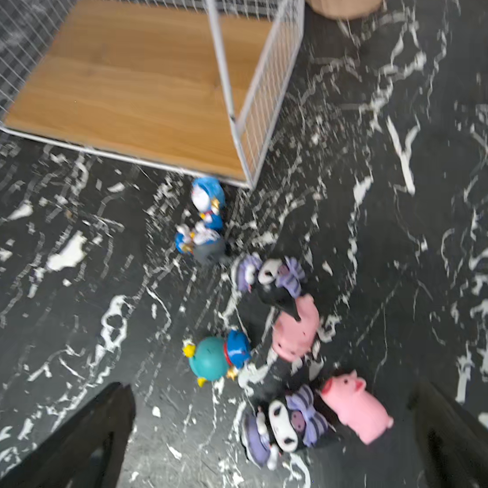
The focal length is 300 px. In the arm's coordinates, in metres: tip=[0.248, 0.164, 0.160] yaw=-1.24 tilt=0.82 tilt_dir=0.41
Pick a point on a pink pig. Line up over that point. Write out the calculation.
Pink pig: at (360, 411)
Where the gripper would land: (290, 364)
Offset right in the image ≈ 0.049 m
Offset up in the image ≈ -0.026 m
Image right, in the arm's axes = (cos(yaw), sin(yaw)) = (cos(-1.24), sin(-1.24)) = (0.325, -0.946)
Image up, in the arm's axes = (-sin(yaw), cos(yaw)) = (0.946, 0.325)
Move = offset right · image right + offset up · image up = 0.049 · (0.325, -0.946) + (-0.026) · (0.946, 0.325) = (-0.009, -0.055) m
New position = tip + move = (0.248, 0.164) + (-0.009, -0.055) = (0.239, 0.109) m
Distance to move = √((-0.009)² + (-0.055)²) = 0.056 m
Already lined up (within 0.02 m)? 0.056 ≥ 0.02, so no
